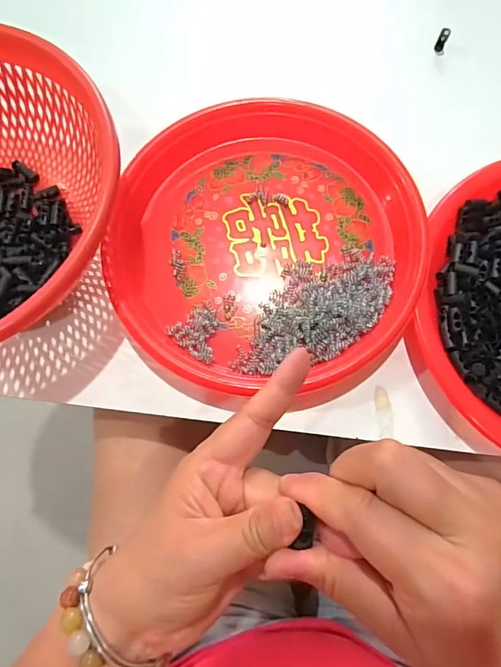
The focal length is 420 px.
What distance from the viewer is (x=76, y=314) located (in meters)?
0.351

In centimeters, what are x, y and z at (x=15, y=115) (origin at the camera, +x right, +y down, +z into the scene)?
(-20.1, -18.8, 36.0)

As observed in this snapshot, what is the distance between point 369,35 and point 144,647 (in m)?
0.721

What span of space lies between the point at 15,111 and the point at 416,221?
34.7 cm

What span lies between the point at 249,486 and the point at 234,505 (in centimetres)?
1.1

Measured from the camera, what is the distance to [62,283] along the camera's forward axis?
0.851 ft

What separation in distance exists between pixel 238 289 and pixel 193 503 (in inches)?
7.62

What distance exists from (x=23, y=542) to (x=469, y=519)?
83.6cm

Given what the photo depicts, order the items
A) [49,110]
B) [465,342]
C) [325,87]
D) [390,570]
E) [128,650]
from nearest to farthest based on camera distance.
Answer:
[390,570], [128,650], [465,342], [49,110], [325,87]

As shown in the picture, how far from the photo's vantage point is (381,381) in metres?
0.330

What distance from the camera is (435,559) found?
0.472 ft

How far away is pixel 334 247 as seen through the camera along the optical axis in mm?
356

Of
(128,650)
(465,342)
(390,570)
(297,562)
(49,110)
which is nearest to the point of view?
(390,570)

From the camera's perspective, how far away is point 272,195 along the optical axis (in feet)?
1.206

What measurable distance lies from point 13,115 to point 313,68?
1.485 ft

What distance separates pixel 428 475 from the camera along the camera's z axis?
15.3 cm

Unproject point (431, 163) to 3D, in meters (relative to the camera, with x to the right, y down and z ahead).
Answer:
(0.275, -0.258, 0.636)

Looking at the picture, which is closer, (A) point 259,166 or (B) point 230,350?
(B) point 230,350

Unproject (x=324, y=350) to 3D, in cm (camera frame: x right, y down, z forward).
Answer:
(5.8, 1.3, 32.7)

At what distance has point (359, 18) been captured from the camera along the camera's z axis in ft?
1.894

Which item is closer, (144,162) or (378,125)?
(144,162)

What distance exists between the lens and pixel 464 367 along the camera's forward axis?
1.017ft

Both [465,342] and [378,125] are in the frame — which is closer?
[465,342]
